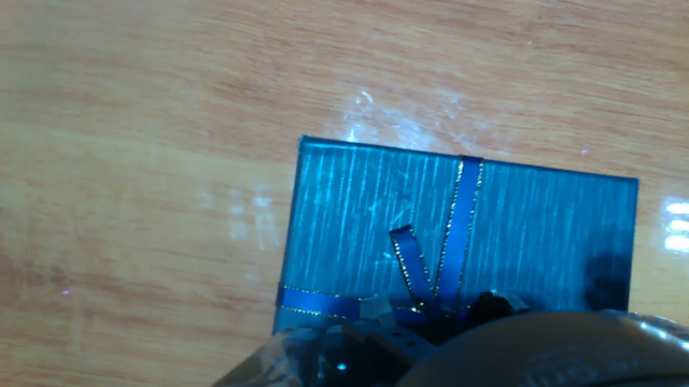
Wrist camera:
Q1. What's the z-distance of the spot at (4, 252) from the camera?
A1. 11.6 inches

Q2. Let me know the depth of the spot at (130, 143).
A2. 11.8 inches

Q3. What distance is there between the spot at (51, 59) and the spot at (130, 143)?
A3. 3.0 inches

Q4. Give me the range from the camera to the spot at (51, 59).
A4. 12.0 inches

